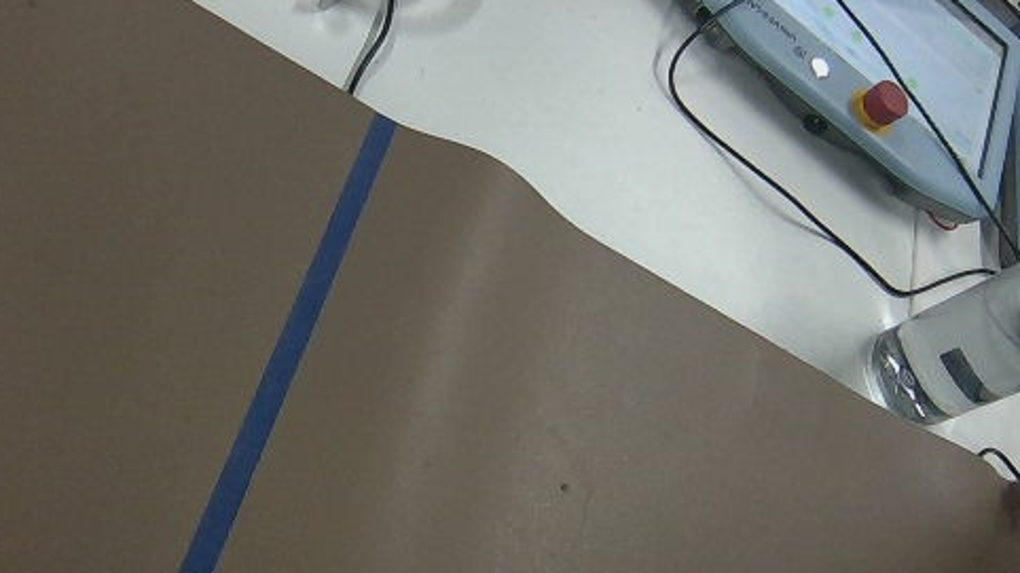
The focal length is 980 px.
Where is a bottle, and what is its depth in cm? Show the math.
Position in the image: (982, 337)
Edges: (971, 288), (1019, 390)
Size in the image = √((1019 − 971)² + (390 − 288)²) = 113 px
True size ≈ 6.5 cm
Depth = focal length × true size / size in the image = 980 × 6.5 / 113 = 56.4 cm
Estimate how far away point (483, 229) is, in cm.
40.5
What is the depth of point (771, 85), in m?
0.694
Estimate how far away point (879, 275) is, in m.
0.675
